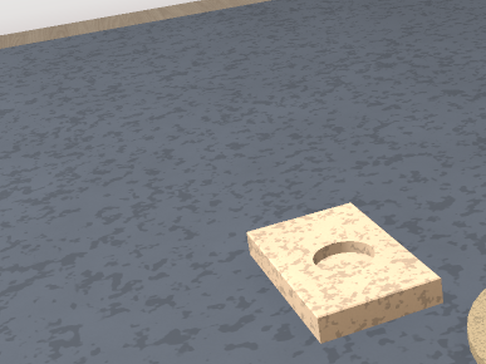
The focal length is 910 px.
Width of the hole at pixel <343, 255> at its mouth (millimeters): 24
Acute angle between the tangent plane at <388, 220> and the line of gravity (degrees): 90
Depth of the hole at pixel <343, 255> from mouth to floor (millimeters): 5
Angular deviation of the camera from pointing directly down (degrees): 68
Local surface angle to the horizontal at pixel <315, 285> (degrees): 0
